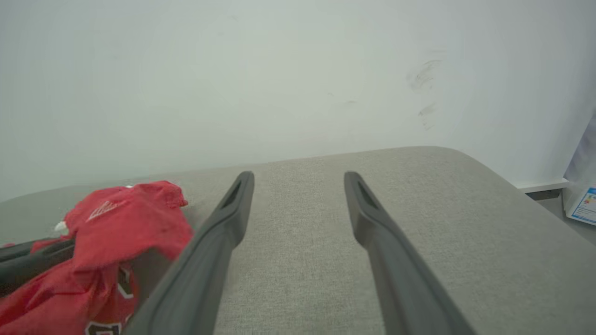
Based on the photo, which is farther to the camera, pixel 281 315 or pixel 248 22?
pixel 248 22

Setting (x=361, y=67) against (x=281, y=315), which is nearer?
(x=281, y=315)

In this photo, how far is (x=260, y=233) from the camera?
11.16 inches

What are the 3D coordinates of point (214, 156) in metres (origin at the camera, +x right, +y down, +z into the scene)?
(-0.232, -0.023, 0.643)

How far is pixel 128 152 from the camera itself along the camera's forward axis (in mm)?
633

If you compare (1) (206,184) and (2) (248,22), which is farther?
(2) (248,22)

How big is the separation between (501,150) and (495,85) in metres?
0.210

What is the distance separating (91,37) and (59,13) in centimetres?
8.4

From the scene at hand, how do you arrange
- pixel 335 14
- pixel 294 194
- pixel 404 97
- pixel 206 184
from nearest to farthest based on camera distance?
pixel 294 194
pixel 206 184
pixel 335 14
pixel 404 97

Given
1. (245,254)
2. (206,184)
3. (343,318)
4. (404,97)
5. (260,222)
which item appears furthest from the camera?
(404,97)

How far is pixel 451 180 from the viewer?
1.152 feet

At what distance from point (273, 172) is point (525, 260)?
0.359 meters

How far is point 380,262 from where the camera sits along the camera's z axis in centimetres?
6.9

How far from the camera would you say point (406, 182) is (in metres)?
0.353

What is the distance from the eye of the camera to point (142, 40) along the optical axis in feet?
1.652

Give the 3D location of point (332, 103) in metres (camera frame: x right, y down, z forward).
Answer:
(0.091, -0.154, 0.578)

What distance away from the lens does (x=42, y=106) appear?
0.567 meters

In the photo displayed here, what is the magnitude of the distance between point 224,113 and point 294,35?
9.91 inches

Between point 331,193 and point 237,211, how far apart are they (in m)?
0.270

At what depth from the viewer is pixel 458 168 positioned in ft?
1.255

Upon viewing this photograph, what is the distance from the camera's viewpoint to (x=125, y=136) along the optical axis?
610 millimetres

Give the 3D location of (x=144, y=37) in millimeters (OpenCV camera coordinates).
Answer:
(-344, -287, 501)

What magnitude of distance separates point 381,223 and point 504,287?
0.229 metres
